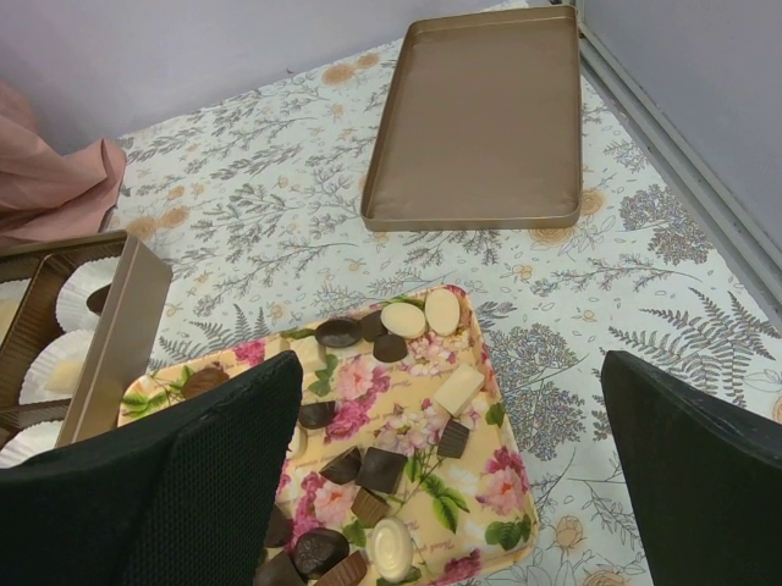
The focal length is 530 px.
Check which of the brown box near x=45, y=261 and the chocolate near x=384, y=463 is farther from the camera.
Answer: the brown box
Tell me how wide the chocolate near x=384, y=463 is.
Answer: 3 cm
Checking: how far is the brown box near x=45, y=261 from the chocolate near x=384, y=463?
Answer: 39 cm
